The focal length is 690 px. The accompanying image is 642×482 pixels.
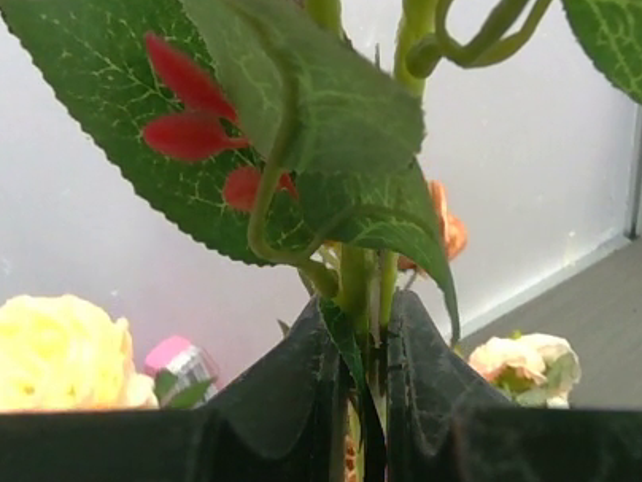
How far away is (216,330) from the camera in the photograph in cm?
67.5

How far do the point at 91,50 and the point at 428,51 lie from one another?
54mm

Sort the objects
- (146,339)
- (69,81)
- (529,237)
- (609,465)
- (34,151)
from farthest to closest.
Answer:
(529,237), (146,339), (34,151), (69,81), (609,465)

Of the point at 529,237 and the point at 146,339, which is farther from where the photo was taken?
the point at 529,237

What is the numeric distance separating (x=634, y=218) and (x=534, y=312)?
25.2 centimetres

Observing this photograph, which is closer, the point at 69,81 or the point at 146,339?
the point at 69,81

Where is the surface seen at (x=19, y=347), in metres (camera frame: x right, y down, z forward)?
(-0.100, 0.035, 0.239)

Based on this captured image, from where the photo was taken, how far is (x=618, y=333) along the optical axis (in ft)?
2.624

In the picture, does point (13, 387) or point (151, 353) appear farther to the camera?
point (151, 353)

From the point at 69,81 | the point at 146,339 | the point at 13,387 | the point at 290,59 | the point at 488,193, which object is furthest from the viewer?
the point at 488,193

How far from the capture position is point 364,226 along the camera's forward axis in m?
0.103

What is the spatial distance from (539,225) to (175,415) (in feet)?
2.897

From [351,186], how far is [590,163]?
0.854 metres

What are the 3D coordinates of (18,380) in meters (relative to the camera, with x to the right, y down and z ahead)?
(-0.098, 0.045, 0.233)

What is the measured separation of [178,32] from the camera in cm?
10.4

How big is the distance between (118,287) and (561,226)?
22.67 inches

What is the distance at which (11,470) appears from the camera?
0.111 feet

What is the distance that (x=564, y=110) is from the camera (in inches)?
31.70

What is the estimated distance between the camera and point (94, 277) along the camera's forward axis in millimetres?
590

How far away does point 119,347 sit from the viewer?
0.846 ft

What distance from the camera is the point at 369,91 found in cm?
8.1

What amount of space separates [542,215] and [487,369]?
1.025ft

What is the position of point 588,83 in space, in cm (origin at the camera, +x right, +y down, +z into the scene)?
(32.8, -19.3, 80.8)
